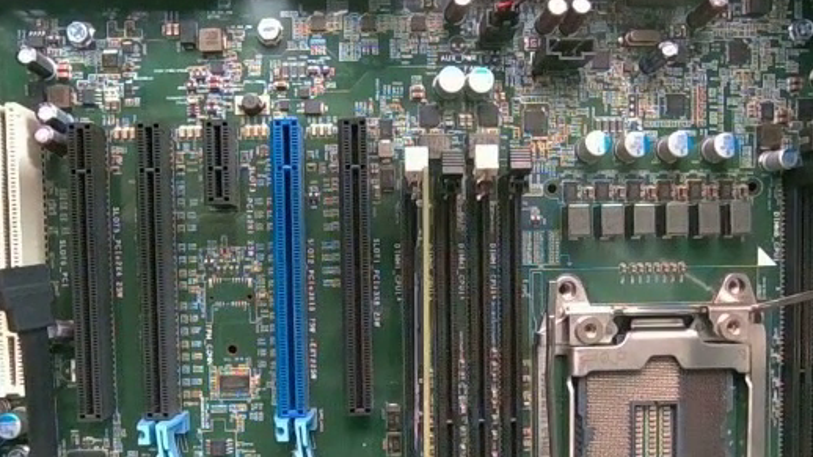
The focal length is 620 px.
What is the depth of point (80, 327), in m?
0.189
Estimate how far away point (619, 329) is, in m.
0.199
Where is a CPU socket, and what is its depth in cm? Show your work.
Position in the image: (653, 390)
Edges: (537, 428), (766, 428)
Size in pixels = 766 - 537 = 229 px
True size: about 7.7 cm
Distance from the camera = focal length * true size / size in pixels = 620 * 7.7 / 229 = 20.8 cm
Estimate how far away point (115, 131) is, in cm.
19.3
